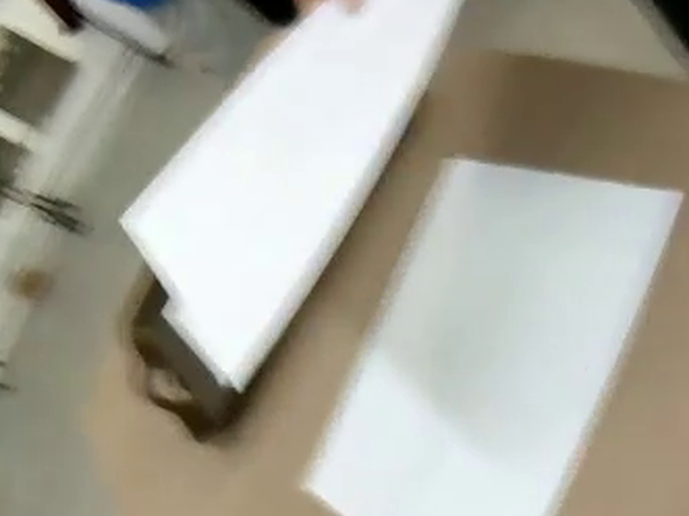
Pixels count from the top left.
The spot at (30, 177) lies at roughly 3.992m from the camera.
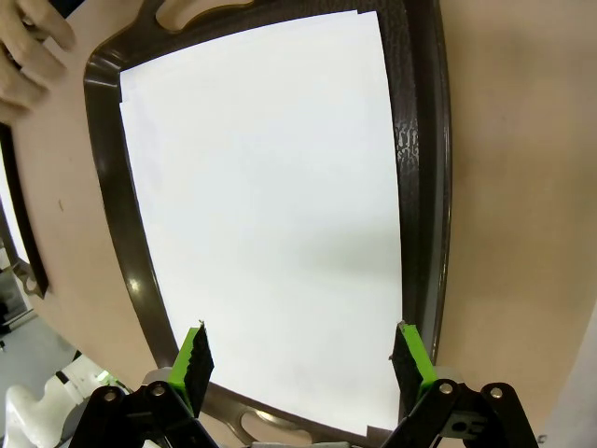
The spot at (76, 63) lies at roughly 0.279m from the camera.
